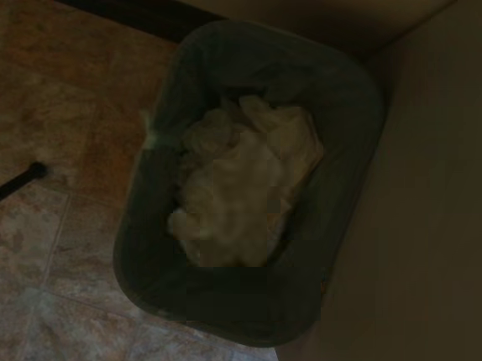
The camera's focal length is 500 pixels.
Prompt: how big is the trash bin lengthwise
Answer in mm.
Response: Roughly 373 mm.

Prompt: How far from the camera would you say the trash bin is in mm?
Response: Roughly 692 mm.

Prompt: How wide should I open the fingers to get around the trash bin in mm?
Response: Roughly 265 mm.

